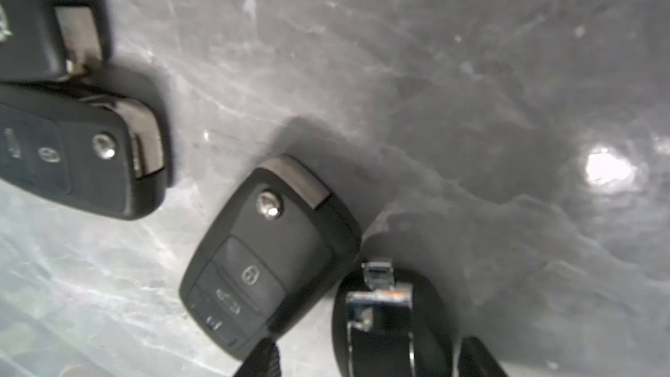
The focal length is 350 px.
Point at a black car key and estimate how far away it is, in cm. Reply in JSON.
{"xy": [278, 247], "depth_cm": 8.4}
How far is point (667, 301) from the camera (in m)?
0.078
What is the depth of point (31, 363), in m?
0.186
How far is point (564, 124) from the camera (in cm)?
7.2
